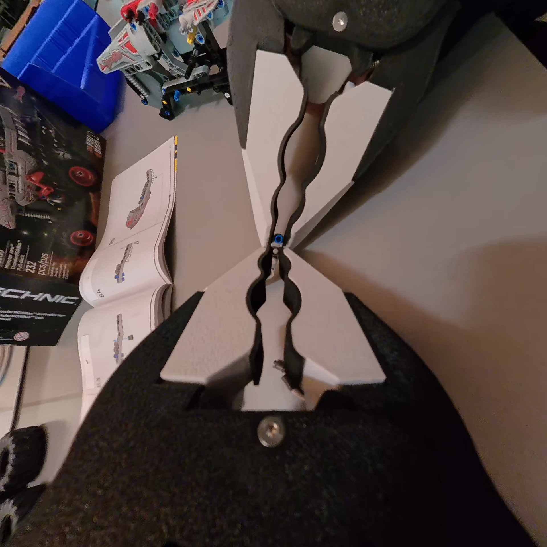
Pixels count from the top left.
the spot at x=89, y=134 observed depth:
357 mm
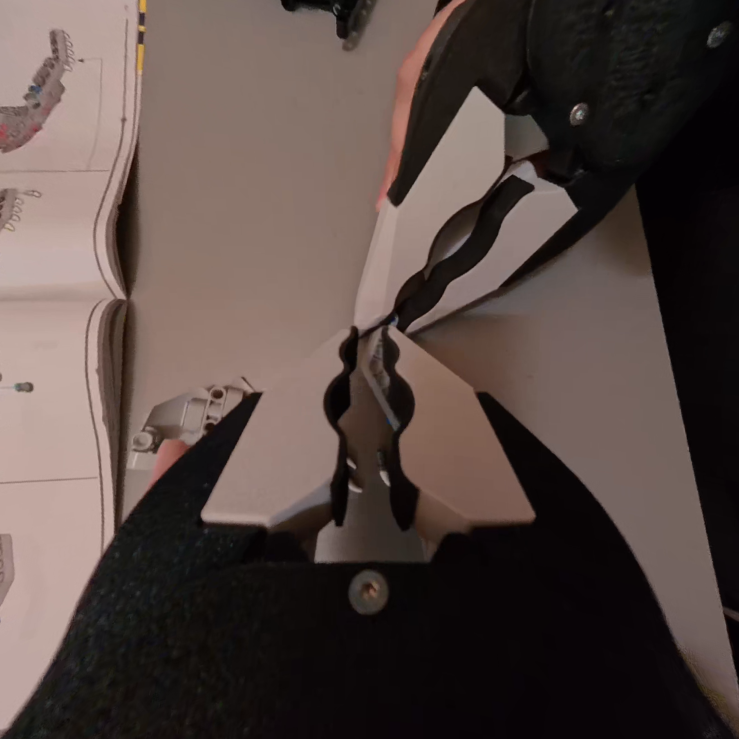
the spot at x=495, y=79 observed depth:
96 mm
